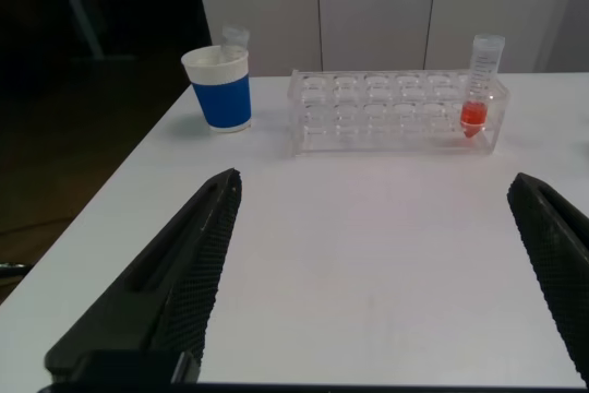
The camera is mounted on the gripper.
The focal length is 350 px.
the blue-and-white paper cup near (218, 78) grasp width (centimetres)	6
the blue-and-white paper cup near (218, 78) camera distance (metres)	0.41
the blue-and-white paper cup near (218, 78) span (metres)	0.11
